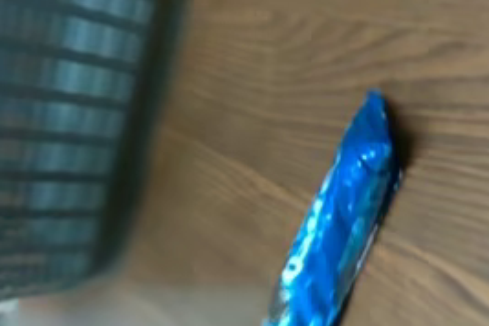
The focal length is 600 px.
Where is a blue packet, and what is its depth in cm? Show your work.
Location: (337, 231)
Endpoints: (297, 234), (362, 263)
Apparent size = √((362 − 297)² + (263 − 234)²) = 71 px
True size ≈ 4.3 cm
Distance from the camera = focal length × true size ÷ apparent size = 600 × 4.3 ÷ 71 = 36.3 cm
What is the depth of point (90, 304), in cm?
65.2
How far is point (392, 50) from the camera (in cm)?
36.9
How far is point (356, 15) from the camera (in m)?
0.394
